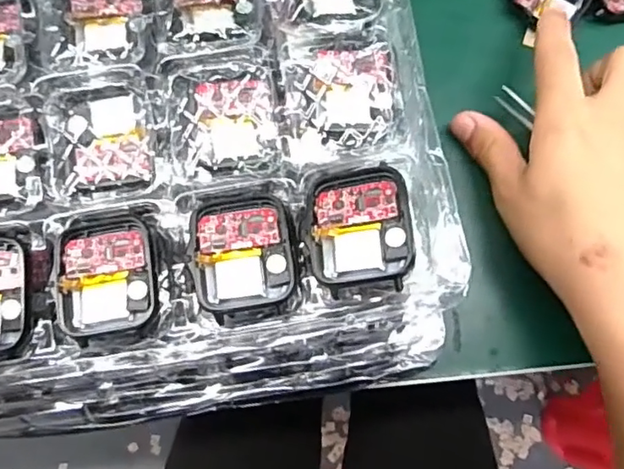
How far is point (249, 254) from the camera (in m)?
0.212
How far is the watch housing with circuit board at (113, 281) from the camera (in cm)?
21.7
